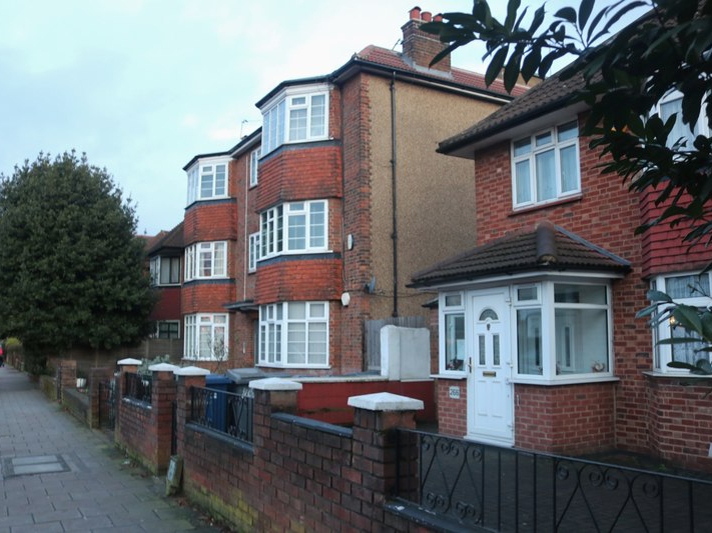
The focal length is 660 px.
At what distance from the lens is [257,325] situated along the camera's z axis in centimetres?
2251

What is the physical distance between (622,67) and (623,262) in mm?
7775

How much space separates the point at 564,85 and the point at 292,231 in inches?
360

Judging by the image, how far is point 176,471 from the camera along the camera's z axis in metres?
8.47

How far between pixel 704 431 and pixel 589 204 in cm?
365

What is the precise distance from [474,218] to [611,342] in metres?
8.75

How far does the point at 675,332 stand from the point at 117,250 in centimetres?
2169

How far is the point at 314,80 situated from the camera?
1766 cm

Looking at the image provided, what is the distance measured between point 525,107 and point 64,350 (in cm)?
2069

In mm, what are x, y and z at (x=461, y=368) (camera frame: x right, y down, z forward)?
(1742, 1693, 11014)

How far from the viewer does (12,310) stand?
23371 mm

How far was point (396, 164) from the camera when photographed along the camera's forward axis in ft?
55.9

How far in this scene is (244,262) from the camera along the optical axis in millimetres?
23128

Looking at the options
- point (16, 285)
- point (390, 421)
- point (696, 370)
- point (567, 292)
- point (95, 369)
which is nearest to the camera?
point (696, 370)

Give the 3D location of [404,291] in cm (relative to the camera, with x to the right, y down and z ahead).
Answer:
(121, 63, 1679)

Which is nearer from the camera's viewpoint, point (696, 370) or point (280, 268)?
point (696, 370)

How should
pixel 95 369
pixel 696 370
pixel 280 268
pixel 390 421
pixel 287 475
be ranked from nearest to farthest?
pixel 696 370
pixel 390 421
pixel 287 475
pixel 95 369
pixel 280 268

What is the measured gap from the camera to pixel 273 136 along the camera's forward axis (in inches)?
739

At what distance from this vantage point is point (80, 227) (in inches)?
978

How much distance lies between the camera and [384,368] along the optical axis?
1371 cm

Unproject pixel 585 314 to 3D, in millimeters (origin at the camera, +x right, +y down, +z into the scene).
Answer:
(3365, 705, 9782)

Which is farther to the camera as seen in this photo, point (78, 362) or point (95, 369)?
point (78, 362)

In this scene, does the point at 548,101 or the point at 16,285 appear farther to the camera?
the point at 16,285
